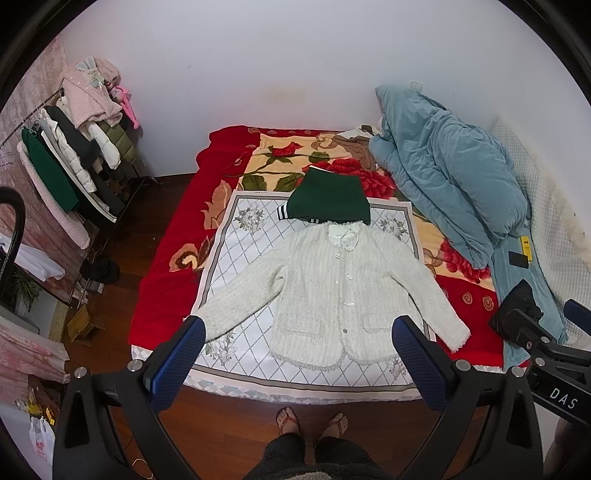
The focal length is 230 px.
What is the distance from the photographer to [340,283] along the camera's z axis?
0.656m

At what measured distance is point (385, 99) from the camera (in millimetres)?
855

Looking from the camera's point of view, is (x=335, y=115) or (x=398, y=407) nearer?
(x=398, y=407)

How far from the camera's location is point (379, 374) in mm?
507

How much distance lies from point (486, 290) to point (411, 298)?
0.359 metres

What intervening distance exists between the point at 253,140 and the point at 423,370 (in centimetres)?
128.8

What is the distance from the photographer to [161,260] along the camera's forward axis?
766 mm

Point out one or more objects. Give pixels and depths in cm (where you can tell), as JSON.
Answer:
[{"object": "white knit cardigan", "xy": [332, 292], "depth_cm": 64.1}, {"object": "loaded clothes rack", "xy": [74, 155]}, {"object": "white diamond-pattern cloth", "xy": [240, 266], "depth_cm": 73.5}, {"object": "red floral blanket", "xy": [174, 229], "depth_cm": 83.9}, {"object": "folded dark green garment", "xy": [329, 199], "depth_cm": 81.6}]

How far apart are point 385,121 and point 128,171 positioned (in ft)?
6.489

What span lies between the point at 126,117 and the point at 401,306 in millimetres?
1878

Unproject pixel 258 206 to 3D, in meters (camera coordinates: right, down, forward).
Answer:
(-0.147, -0.171, 0.874)

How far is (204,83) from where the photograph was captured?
0.972 meters

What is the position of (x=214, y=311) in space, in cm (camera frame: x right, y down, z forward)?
(-23.4, 17.5, 60.9)

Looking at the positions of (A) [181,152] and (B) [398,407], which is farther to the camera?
(A) [181,152]

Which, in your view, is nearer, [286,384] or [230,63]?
[286,384]

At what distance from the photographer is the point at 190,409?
0.769 metres

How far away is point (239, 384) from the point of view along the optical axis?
0.534m

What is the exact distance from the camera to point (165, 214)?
4.628 ft
